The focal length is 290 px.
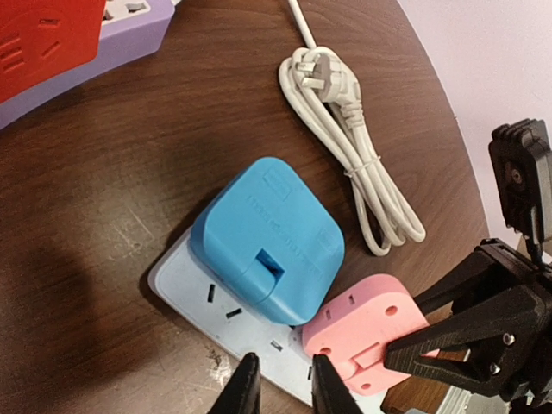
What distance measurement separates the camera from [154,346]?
119 mm

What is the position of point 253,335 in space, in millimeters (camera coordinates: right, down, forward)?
(-14, 54, 122)

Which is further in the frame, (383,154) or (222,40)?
(383,154)

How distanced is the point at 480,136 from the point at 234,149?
48.6cm

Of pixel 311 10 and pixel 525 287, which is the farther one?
pixel 311 10

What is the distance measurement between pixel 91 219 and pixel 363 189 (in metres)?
0.173

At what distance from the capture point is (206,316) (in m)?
0.111

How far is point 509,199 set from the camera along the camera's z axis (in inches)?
4.62

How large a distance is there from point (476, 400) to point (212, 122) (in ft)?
1.847

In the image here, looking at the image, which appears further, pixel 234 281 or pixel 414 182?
pixel 414 182

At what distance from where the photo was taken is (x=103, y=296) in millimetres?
110

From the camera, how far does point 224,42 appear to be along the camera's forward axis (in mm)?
171

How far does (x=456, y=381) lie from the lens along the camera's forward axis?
117 mm

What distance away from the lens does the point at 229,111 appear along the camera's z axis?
0.166 m

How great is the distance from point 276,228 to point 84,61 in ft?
0.354

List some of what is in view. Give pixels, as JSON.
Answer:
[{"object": "bundled white cord", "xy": [345, 155]}, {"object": "red adapter", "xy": [52, 34]}]

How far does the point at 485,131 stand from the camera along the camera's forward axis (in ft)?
1.396

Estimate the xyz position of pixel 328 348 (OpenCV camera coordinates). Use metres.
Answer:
(0.021, 0.063, 0.126)
